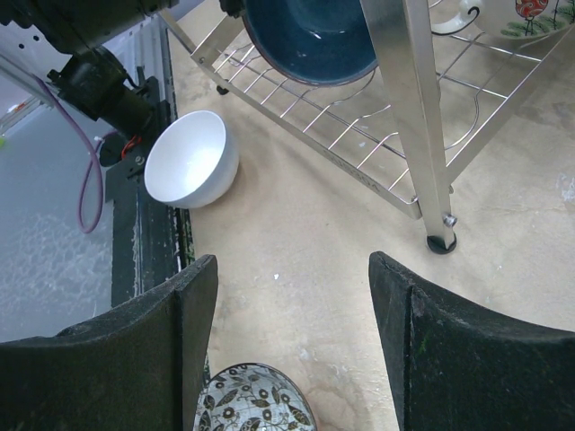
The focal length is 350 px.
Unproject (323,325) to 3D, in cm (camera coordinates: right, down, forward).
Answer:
(2.7, 9.5, 31.7)

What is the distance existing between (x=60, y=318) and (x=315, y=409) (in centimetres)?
38.7

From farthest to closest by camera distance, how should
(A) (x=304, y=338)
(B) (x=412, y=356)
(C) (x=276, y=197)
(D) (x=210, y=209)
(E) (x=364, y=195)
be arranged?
(D) (x=210, y=209), (C) (x=276, y=197), (E) (x=364, y=195), (A) (x=304, y=338), (B) (x=412, y=356)

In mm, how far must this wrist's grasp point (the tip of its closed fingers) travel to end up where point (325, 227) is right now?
209

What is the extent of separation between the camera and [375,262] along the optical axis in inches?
5.40

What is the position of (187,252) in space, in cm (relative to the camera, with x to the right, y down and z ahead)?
(-12.9, 3.9, 42.7)

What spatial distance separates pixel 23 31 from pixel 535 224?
0.543 metres

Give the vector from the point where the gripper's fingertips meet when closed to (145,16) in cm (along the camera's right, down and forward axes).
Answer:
(-9.2, -14.4, 7.0)

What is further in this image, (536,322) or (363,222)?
(363,222)

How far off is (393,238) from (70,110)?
0.711 m

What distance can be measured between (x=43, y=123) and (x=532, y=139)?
90.1 cm

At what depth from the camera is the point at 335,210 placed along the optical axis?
35.8 cm

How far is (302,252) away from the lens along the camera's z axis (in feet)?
1.169

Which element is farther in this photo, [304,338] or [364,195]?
[364,195]

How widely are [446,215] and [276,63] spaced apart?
207mm

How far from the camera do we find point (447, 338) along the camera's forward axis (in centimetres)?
7.2

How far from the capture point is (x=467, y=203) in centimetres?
30.1

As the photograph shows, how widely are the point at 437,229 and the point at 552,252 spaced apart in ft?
0.290

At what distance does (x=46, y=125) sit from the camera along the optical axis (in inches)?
29.83

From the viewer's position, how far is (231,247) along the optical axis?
401 millimetres

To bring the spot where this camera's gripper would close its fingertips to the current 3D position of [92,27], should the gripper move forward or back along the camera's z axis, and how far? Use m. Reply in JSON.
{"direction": "forward", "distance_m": 0.053}

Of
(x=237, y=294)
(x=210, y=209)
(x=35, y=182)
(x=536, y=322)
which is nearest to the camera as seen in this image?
(x=536, y=322)

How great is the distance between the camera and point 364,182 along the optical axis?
0.296 m

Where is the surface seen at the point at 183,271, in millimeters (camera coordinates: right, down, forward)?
(-39, 18, 124)

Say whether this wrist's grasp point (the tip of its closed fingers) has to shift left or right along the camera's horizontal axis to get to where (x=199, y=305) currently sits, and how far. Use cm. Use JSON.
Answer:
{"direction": "left", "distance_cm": 3.1}

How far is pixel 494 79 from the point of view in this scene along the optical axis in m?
0.334

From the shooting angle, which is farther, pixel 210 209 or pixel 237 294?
pixel 210 209
